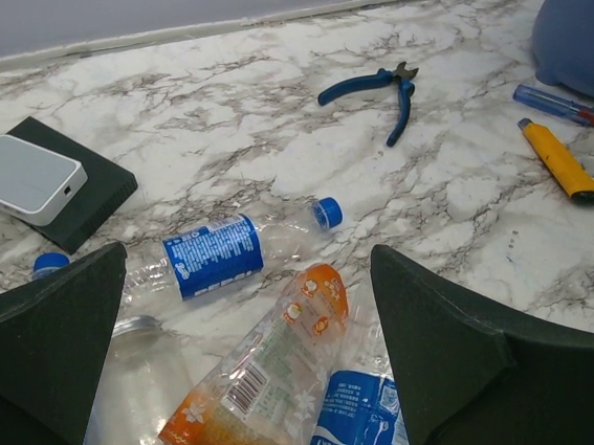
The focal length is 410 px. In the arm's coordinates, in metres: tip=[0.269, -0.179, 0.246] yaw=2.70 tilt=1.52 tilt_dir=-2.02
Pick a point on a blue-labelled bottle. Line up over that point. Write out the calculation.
Blue-labelled bottle: at (361, 417)
Spot straight below the gripper: (245, 368)
Gap right in the picture: about 0.079 m
Gap up in the picture: about -0.026 m
Picture right, in the arm's axes = (cos(yaw), sin(yaw)) = (cos(2.70), sin(2.70)) = (-0.904, 0.427)
Picture up, in the arm's axes = (-sin(yaw), cos(yaw)) = (-0.427, -0.904)
Move = gap right * picture right + gap up * picture up = 0.079 * (-0.904, 0.427) + (-0.026) * (-0.427, -0.904) = (-0.060, 0.057) m
Goal = tip + move = (0.269, -0.179) + (-0.060, 0.057) = (0.209, -0.122) m
Length of the move = sqrt((-0.060)^2 + 0.057^2) = 0.083 m
Lined up already (within 0.02 m)? 0.083 >= 0.02, so no
